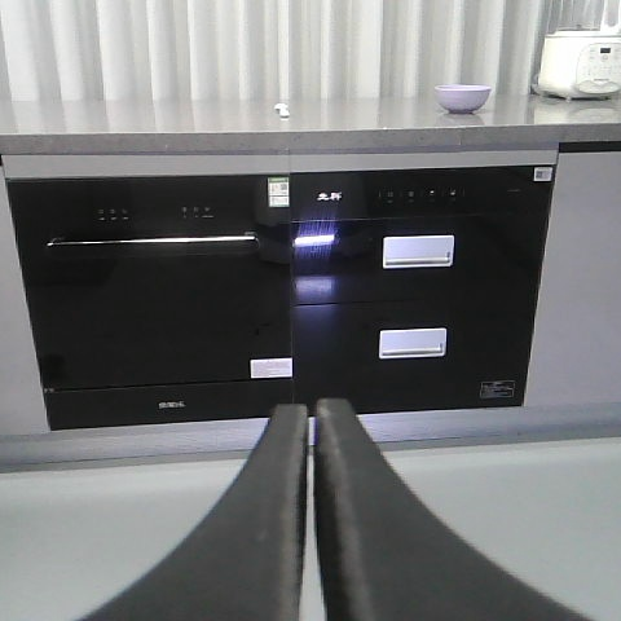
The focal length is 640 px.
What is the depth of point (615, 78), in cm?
177.1
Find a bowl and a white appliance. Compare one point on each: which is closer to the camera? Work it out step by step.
Bowl: pixel (457, 97), depth ≈ 152.4 cm
White appliance: pixel (584, 65), depth ≈ 175.1 cm
Compare the depths: 152.4 < 175.1
Closer to the camera: bowl
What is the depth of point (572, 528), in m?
1.40
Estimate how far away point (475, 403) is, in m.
1.65
